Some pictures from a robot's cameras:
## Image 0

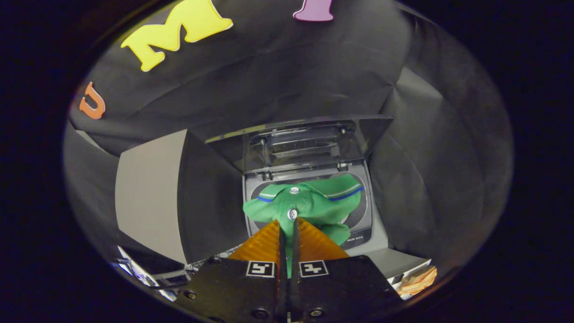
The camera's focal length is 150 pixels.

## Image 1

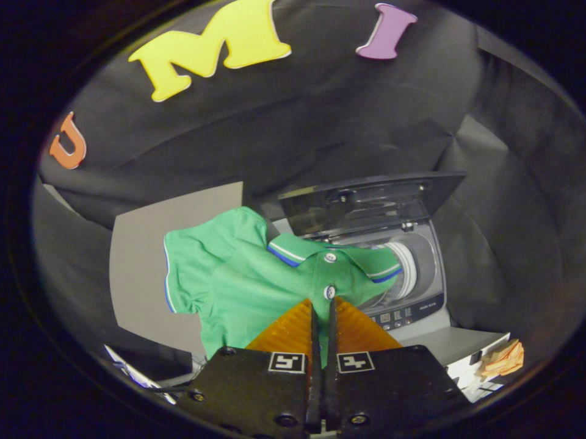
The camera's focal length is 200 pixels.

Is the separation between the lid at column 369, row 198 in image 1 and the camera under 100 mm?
no
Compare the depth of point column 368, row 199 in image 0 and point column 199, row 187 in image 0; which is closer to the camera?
Between point column 368, row 199 in image 0 and point column 199, row 187 in image 0, the one more in the foreground is point column 199, row 187 in image 0.
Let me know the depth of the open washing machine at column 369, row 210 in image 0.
The open washing machine at column 369, row 210 in image 0 has a depth from the camera of 383 mm.
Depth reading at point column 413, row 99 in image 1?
The picture puts point column 413, row 99 in image 1 at a depth of 436 mm.
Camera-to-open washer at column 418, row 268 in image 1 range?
The camera's distance to the open washer at column 418, row 268 in image 1 comes out to 461 mm.
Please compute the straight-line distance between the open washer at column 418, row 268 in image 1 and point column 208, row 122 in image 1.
The vector from the open washer at column 418, row 268 in image 1 to point column 208, row 122 in image 1 has a length of 782 mm.
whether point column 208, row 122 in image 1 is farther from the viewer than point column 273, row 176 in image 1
no
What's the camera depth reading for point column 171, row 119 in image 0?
From the lens, point column 171, row 119 in image 0 is about 588 mm away.
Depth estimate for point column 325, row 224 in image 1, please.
The camera is separated from point column 325, row 224 in image 1 by 410 mm.
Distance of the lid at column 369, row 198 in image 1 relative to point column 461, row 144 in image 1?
Measured point to point, point column 461, row 144 in image 1 and the lid at column 369, row 198 in image 1 are 625 mm apart.
